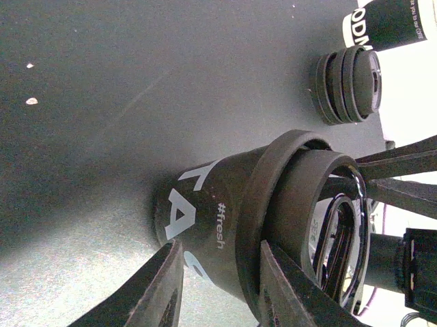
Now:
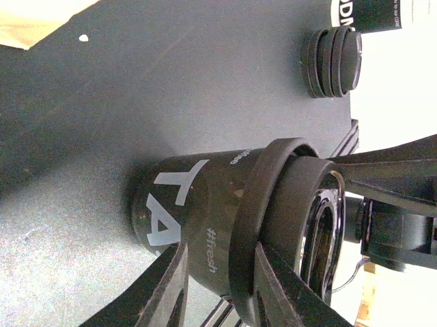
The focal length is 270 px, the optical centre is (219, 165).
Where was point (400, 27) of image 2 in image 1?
[424, 38]
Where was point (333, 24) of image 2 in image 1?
[347, 45]
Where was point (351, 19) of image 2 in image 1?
[366, 37]
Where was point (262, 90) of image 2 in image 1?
[262, 124]
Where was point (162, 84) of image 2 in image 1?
[131, 134]
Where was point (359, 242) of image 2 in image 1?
[402, 291]
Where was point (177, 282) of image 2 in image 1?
on the gripper
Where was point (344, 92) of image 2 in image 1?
[364, 117]
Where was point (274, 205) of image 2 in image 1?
moved
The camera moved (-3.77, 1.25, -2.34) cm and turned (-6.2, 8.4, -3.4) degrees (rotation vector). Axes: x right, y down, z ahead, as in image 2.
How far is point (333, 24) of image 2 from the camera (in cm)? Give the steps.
In image 1: (347, 45)
Lens distortion: small
With the camera's turn undone = (347, 45) rotated by (6.2, -8.4, 3.4) degrees = (314, 23)
Disparity in x = 314 - 333 = -19 px
Pixels from centre = 314 - 219 = 95 px
Depth = (focal length * move right - pixels from centre * move ahead) / disparity = (270 * (-3.77) - 95 * (-2.34)) / (-19) = (-1017.9 - (-222.3)) / (-19) = -795.6 / (-19) = 41.9 cm
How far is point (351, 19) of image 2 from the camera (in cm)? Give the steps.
In image 1: (366, 37)
Lens distortion: small
With the camera's turn undone = (366, 37) rotated by (6.2, -8.4, 3.4) degrees = (332, 18)
Disparity in x = 332 - 351 = -19 px
Pixels from centre = 332 - 219 = 113 px
Depth = (focal length * move right - pixels from centre * move ahead) / disparity = (270 * (-3.77) - 113 * (-2.34)) / (-19) = (-1017.9 - (-264.42)) / (-19) = -753.48 / (-19) = 39.7 cm
